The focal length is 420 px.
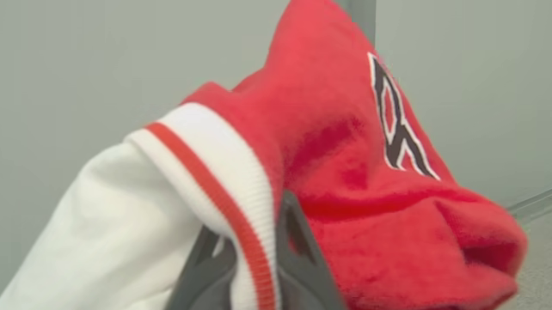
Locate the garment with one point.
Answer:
(370, 186)

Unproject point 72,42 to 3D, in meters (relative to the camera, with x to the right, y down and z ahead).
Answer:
(-0.217, -0.121, 0.436)

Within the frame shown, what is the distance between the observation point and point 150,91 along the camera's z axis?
493mm

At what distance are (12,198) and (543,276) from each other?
0.601 meters

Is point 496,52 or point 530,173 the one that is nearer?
point 496,52

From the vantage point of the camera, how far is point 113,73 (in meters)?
0.467

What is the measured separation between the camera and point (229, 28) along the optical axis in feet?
1.653

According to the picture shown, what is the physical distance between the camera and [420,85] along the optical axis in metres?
0.670

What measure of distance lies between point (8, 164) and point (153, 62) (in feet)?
0.676

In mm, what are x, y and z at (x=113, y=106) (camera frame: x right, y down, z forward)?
(-191, -57, 482)

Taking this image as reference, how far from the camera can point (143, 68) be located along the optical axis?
1.572ft

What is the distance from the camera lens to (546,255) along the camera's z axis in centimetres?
47.7

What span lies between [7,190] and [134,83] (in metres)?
0.199

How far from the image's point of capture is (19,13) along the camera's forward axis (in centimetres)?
40.3

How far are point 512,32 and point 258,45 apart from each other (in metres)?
0.436

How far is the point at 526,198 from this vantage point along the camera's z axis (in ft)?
2.942
